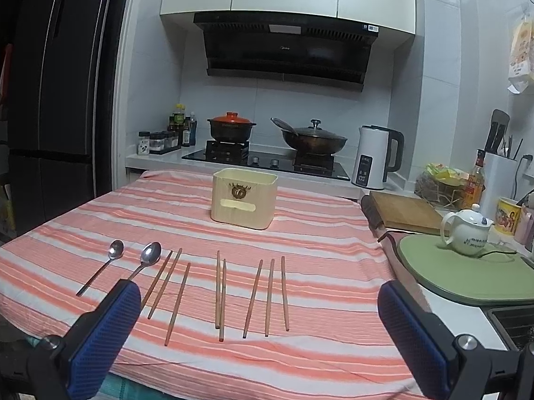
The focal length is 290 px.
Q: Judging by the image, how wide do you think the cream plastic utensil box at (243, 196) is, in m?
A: around 0.17m
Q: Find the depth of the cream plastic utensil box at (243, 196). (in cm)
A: around 74cm
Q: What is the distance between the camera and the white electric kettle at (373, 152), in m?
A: around 1.04m
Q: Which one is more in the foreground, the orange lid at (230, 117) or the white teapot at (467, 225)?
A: the white teapot
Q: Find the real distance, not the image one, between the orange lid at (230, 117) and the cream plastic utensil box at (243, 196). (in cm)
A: around 77cm
